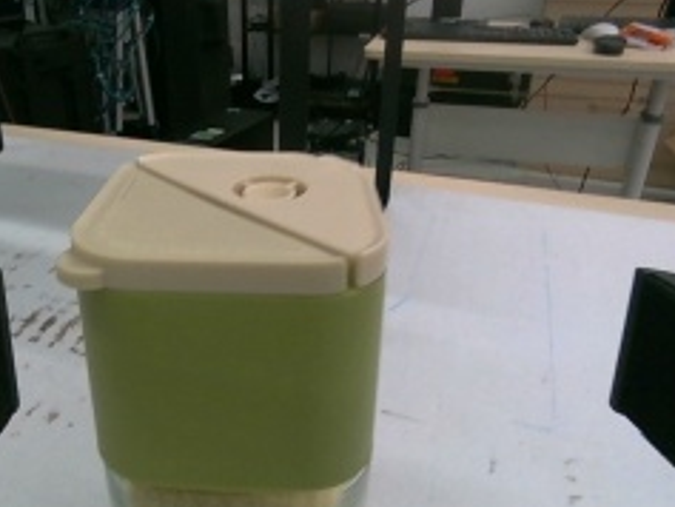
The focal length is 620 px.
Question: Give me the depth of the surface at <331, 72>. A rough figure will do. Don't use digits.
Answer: three hundred thirty-nine centimetres

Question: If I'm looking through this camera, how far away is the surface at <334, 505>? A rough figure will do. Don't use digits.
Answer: thirteen centimetres

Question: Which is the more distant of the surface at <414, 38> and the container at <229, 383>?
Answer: the surface at <414, 38>

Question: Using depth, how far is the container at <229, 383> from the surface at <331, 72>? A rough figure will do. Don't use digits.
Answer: three hundred forty-four centimetres

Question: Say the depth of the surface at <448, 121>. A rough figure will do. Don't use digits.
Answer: one hundred eighty centimetres

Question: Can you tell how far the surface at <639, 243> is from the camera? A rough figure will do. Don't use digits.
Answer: forty-two centimetres

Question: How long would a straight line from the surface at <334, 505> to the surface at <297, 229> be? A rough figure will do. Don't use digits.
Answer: six centimetres

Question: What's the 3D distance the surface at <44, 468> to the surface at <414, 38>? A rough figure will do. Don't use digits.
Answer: one hundred forty-three centimetres

